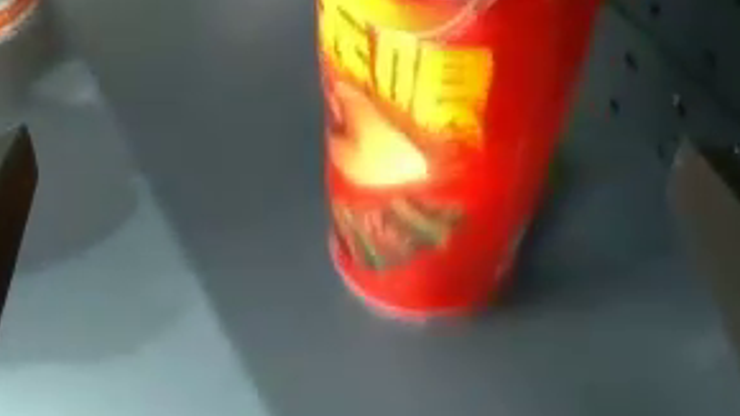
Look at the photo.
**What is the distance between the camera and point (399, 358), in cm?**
29.2

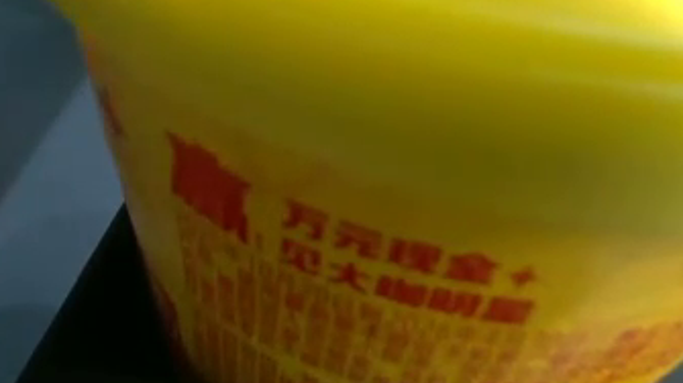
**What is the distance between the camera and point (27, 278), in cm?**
25.5

